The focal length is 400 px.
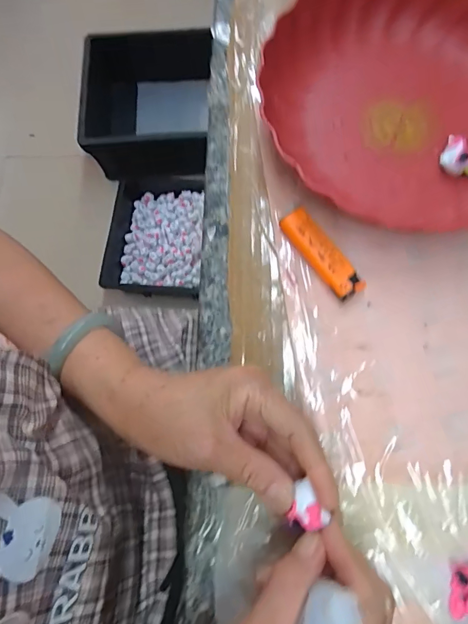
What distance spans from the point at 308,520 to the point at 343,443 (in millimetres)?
68

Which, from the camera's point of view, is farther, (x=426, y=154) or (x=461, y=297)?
(x=426, y=154)

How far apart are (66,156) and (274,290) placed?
121.5 cm

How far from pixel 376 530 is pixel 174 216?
0.963m

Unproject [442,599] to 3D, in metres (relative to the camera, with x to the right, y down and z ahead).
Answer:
(0.129, 0.176, 0.242)

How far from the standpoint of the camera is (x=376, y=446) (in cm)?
27.1

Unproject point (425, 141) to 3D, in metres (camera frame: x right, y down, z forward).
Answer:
(0.165, -0.147, 0.327)

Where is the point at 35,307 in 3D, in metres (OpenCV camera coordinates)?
(-0.129, -0.004, 0.282)

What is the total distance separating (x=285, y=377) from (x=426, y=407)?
0.101 metres

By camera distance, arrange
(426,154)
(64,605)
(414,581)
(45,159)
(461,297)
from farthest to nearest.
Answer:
(45,159)
(426,154)
(461,297)
(414,581)
(64,605)

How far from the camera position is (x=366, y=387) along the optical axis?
28.1cm

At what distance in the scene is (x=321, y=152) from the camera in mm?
333

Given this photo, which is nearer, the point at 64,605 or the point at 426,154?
the point at 64,605

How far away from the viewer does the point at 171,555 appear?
0.323 m

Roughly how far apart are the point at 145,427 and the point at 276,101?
0.265 m

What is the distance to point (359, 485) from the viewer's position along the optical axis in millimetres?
265

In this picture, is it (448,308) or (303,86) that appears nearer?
(448,308)

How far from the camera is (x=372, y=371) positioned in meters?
0.284

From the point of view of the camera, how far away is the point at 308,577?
0.668 ft

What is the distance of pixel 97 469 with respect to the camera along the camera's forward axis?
0.802 feet

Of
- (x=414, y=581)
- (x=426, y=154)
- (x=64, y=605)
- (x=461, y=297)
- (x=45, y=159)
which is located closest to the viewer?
(x=64, y=605)

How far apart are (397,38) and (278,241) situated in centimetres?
23.3

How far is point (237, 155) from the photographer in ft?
1.133
